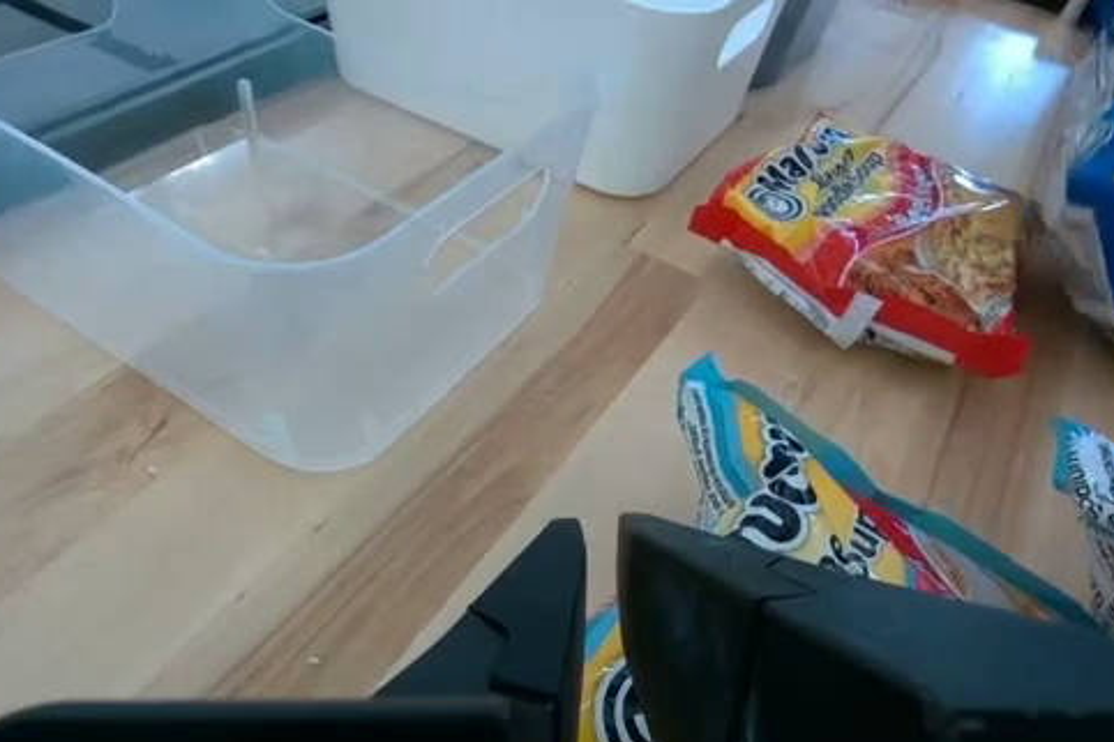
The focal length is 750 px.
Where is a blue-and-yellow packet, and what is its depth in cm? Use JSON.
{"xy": [822, 531], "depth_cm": 14.3}
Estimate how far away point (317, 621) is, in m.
0.19
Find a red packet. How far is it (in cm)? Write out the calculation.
Position in the image: (879, 240)
Opposite edges: (725, 180), (1014, 307)
Size in pixels = √((1014 − 725)² + (307 − 180)²) = 316 px
Real size ≈ 10.9 cm
Distance = focal length × real size / size in pixels = 750 × 10.9 / 316 = 25.9 cm
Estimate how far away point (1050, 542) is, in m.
0.22
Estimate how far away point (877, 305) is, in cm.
25.3
